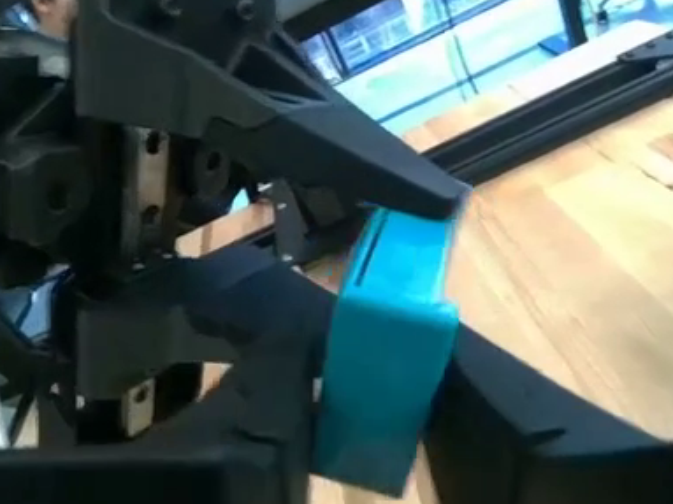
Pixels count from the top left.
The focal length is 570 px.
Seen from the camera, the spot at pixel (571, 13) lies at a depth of 2.330 metres.
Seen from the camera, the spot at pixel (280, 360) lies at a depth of 0.079 metres.
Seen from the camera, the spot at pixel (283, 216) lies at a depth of 0.598 metres.
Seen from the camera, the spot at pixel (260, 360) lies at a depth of 0.079 metres.
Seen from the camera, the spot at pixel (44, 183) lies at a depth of 0.126 metres.
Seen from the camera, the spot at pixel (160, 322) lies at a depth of 0.135 metres.
